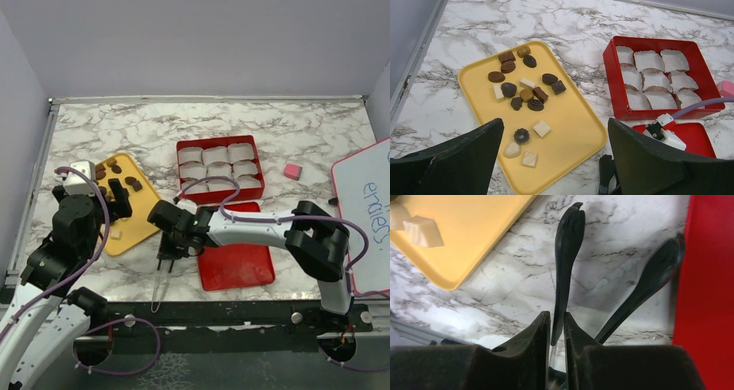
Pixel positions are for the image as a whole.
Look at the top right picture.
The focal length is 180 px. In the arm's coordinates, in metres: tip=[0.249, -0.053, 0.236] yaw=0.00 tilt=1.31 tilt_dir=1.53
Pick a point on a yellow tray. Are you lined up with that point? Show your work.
Yellow tray: at (572, 122)
Going straight down, the gripper lands at: (540, 156)
Gap right in the picture ≈ 0.067 m
Gap up in the picture ≈ 0.073 m
Picture right, in the arm's axes = (cos(yaw), sin(yaw)) = (cos(0.00), sin(0.00)) = (1.000, 0.000)
Picture up, in the arm's axes = (-sin(yaw), cos(yaw)) = (0.000, 1.000)
Move = gap right · picture right + gap up · picture up = 0.067 · (1.000, 0.000) + 0.073 · (0.000, 1.000) = (0.067, 0.073) m
New position = tip + move = (0.249, -0.053) + (0.067, 0.073) = (0.316, 0.020) m
Length of the move = √(0.067² + 0.073²) = 0.099 m
Lined up (within 0.02 m)? 0.099 ≥ 0.02, so no
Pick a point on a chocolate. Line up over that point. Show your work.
Chocolate: at (524, 87)
Going straight down, the gripper lands at: (540, 156)
Gap right in the picture ≈ -0.044 m
Gap up in the picture ≈ 0.147 m
Picture right, in the arm's axes = (cos(yaw), sin(yaw)) = (cos(0.00), sin(0.00)) = (1.000, 0.000)
Picture up, in the arm's axes = (-sin(yaw), cos(yaw)) = (0.000, 1.000)
Move = gap right · picture right + gap up · picture up = -0.044 · (1.000, 0.000) + 0.147 · (0.000, 1.000) = (-0.044, 0.147) m
New position = tip + move = (0.249, -0.053) + (-0.044, 0.147) = (0.205, 0.094) m
Length of the move = √((-0.044)² + 0.147²) = 0.153 m
Lined up already (within 0.02 m)? 0.153 ≥ 0.02, so no
